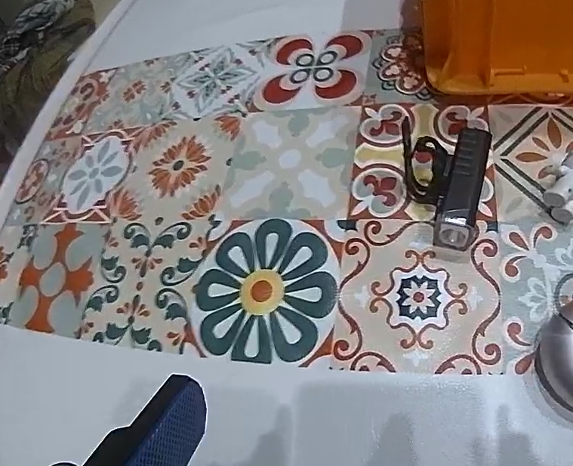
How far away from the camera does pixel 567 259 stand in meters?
0.23

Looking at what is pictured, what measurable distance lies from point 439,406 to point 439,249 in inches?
3.58

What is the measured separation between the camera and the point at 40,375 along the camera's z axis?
297 millimetres

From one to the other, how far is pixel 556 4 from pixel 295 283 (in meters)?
0.24

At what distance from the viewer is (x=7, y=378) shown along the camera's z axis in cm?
30.6

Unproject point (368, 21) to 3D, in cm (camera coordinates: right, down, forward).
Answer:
(6.7, -19.4, 39.0)

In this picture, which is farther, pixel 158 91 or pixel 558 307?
pixel 158 91

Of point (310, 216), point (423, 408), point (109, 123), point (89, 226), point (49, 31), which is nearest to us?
point (423, 408)

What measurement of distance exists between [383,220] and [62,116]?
375mm

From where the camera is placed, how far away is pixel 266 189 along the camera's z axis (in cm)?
31.6

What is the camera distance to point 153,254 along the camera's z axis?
31.7 cm

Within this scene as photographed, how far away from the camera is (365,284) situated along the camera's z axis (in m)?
0.26

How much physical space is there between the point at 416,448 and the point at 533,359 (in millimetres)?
77

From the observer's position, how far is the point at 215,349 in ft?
0.88

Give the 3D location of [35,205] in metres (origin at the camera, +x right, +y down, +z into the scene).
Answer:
(-0.240, -0.027, 0.391)

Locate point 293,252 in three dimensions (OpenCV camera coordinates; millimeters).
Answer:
(4, 12, 284)

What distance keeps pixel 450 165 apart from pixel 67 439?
0.30 m

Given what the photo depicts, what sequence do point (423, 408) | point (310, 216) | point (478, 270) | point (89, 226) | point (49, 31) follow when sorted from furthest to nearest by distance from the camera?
point (49, 31)
point (89, 226)
point (310, 216)
point (478, 270)
point (423, 408)

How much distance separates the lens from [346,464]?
21.3cm

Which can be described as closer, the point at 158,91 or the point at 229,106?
the point at 229,106

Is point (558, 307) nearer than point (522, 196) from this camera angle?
Yes

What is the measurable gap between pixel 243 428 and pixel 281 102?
241mm

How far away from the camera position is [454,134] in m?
0.29
